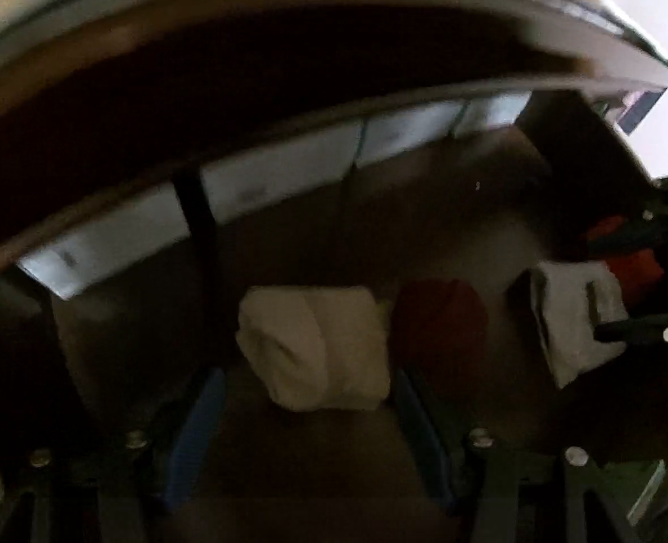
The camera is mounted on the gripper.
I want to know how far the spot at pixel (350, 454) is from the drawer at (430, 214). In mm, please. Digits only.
153
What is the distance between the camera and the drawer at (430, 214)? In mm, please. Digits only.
219
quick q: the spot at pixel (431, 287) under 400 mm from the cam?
yes
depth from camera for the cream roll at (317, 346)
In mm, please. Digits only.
136
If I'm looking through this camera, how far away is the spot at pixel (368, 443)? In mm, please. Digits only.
156
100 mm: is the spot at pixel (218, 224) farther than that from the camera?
yes
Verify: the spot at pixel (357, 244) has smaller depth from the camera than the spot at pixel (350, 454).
no
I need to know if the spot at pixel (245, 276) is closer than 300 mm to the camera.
yes
